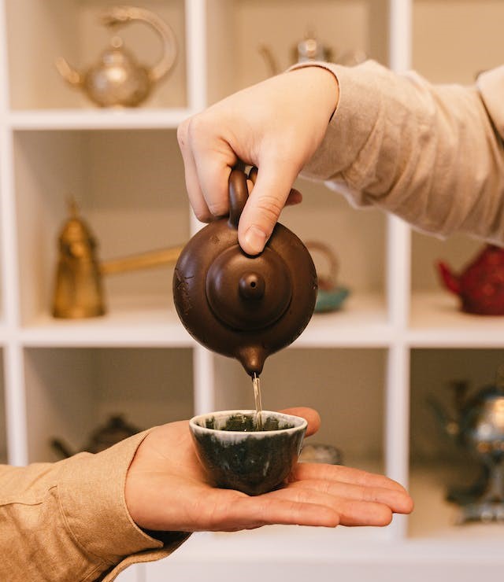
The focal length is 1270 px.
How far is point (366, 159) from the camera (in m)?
1.013
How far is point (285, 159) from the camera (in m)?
0.898
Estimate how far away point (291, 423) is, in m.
0.934
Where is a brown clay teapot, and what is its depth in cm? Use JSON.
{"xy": [244, 286], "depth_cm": 85.1}
